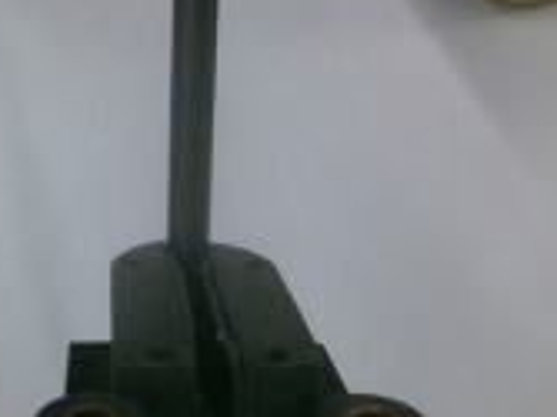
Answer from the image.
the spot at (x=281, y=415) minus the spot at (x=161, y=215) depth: -166 millimetres
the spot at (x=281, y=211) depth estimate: 249 millimetres
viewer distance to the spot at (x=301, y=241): 244 millimetres
